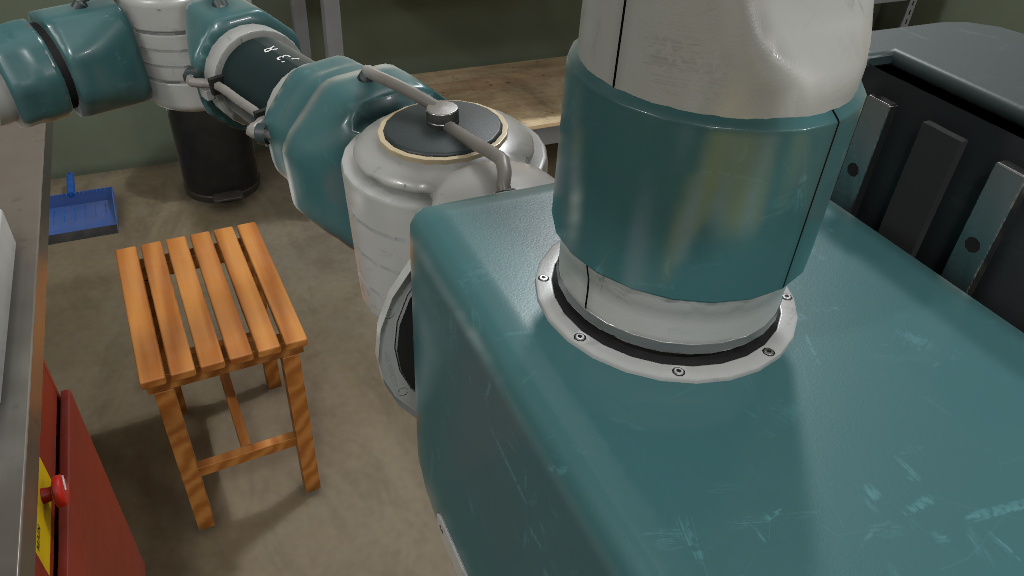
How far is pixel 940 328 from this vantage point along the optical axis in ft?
0.756

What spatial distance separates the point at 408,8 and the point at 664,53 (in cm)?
279.9

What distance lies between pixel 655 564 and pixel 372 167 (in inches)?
9.24

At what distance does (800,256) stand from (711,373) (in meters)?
0.039

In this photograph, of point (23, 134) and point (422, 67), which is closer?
point (23, 134)

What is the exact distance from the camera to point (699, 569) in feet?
0.528

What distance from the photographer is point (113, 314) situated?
2.057 metres

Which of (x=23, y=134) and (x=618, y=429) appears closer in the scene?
(x=618, y=429)

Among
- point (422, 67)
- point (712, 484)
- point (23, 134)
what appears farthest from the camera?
point (422, 67)

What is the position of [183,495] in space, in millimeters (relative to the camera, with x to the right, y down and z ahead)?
(-699, 442, 1612)

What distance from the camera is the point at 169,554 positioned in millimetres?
1502

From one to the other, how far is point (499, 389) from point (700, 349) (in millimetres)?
58

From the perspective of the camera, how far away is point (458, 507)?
0.296 meters

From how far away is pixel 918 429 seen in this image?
19.7cm

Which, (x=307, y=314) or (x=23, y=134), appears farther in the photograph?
(x=307, y=314)

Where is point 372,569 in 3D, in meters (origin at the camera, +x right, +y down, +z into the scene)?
(-0.276, 0.558, 1.500)

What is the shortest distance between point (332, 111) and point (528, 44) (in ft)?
9.187

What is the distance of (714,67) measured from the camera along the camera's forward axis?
15.9 cm

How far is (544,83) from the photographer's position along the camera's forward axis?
112.21 inches

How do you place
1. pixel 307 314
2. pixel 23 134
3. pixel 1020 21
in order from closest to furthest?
pixel 23 134, pixel 307 314, pixel 1020 21

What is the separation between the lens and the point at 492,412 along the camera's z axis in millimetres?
229

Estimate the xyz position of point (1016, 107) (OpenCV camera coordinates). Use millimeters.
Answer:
(161, -58, 242)

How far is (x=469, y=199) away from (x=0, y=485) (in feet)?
2.226
